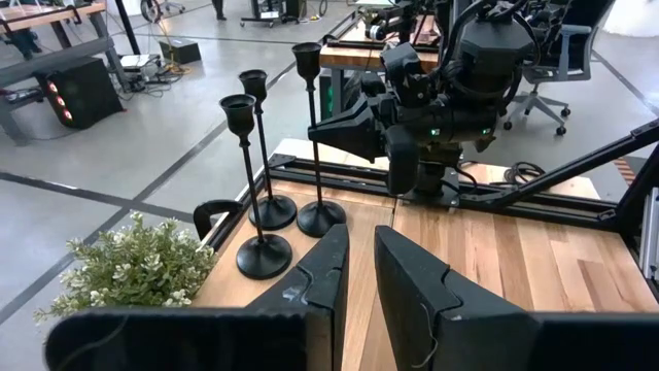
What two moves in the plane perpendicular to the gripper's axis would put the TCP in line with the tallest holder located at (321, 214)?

left: 0.03 m, then down: 0.13 m

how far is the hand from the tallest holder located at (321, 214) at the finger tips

approx. 0.35 m

